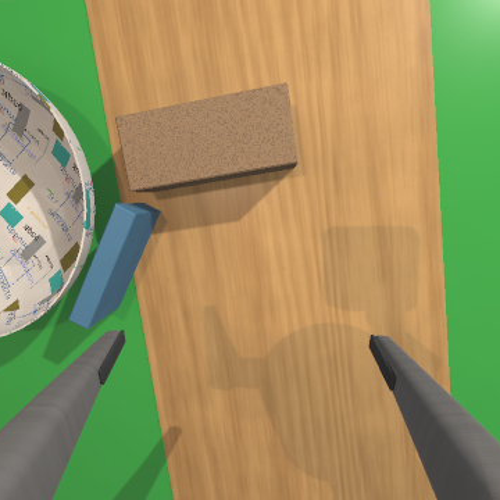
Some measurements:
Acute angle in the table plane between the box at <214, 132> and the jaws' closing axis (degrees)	10°
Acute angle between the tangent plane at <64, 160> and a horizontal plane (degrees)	30°
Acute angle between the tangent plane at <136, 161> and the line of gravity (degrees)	90°
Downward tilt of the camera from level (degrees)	81°
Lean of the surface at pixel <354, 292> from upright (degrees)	90°
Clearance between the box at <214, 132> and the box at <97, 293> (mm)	8 mm
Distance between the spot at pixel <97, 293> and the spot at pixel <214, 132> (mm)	111 mm
